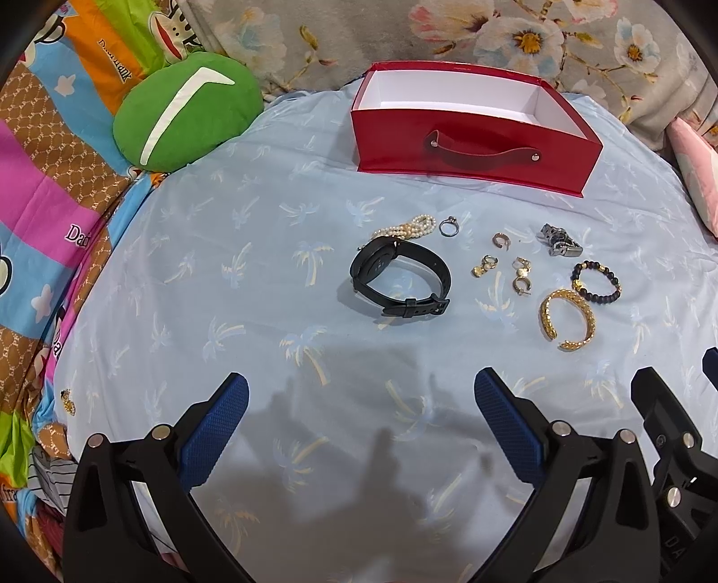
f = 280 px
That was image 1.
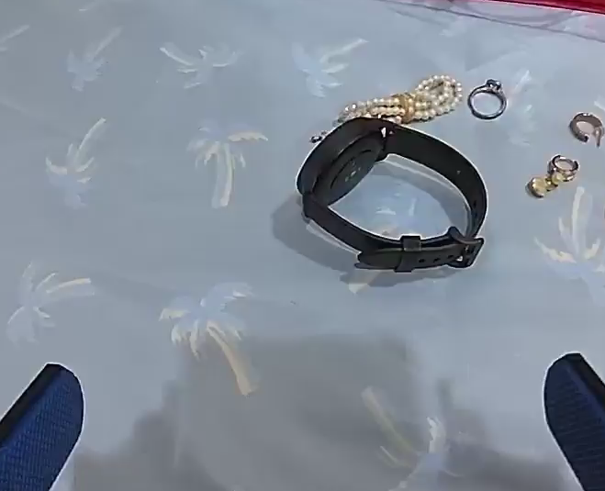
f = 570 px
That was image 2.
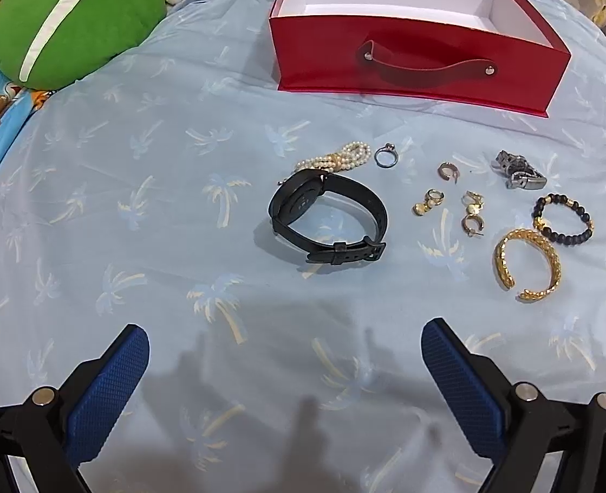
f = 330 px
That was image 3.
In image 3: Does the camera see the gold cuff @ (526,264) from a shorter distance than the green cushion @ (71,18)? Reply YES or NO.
YES

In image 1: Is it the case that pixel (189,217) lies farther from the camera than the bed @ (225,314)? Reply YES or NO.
YES

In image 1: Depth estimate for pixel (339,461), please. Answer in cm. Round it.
17 cm

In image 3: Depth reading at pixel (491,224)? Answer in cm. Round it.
24 cm

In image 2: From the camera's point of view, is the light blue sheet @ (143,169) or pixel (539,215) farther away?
the light blue sheet @ (143,169)

